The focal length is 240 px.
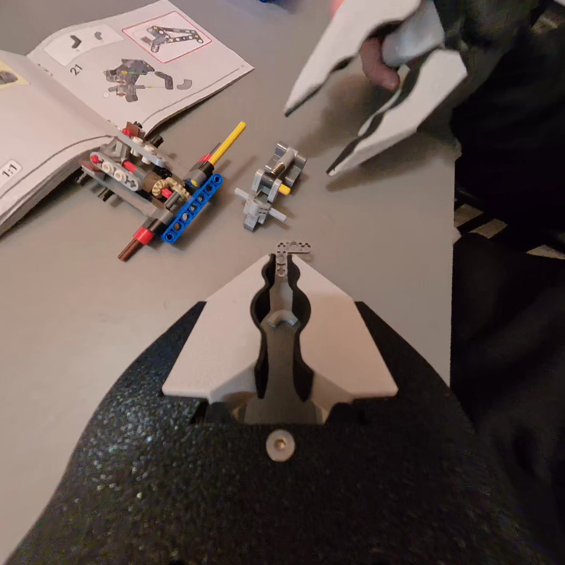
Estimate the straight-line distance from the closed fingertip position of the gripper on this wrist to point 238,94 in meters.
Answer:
0.16

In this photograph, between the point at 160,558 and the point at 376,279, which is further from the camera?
the point at 376,279

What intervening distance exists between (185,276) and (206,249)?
0.076ft

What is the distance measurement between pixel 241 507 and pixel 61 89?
0.26 metres

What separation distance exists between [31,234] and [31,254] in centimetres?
1.3

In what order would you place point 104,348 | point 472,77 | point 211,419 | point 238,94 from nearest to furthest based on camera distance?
point 211,419 → point 104,348 → point 472,77 → point 238,94

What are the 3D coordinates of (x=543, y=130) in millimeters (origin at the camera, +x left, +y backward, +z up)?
(-226, -205, 131)

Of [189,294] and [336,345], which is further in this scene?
[189,294]

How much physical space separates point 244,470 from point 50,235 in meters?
0.18

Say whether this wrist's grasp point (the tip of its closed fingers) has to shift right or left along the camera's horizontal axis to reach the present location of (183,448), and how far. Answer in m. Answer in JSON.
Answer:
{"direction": "left", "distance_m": 0.021}

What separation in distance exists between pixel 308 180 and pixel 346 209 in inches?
1.58

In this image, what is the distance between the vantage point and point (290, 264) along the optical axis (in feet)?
0.41

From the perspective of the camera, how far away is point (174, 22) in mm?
212

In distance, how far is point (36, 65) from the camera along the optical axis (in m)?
0.17

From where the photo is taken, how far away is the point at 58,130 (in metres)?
0.14

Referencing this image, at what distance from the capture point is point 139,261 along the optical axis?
151 millimetres

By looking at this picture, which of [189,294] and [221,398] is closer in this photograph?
[221,398]

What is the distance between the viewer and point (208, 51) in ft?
0.70

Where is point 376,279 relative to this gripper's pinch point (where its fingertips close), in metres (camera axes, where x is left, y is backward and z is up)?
(-0.074, -0.033, -0.012)

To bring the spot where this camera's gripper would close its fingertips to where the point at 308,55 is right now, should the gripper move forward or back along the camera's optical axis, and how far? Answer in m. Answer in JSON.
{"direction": "forward", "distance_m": 0.088}

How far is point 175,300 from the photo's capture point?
0.490ft

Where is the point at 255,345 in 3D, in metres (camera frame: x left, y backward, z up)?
(0.009, -0.078, -0.021)

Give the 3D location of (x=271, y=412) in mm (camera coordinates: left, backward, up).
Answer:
(7, -144, -79)

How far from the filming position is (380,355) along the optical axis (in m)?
0.07

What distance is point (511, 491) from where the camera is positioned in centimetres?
14.1

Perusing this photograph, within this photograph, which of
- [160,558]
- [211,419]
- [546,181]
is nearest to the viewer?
[160,558]

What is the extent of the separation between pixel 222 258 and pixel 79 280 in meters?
0.08
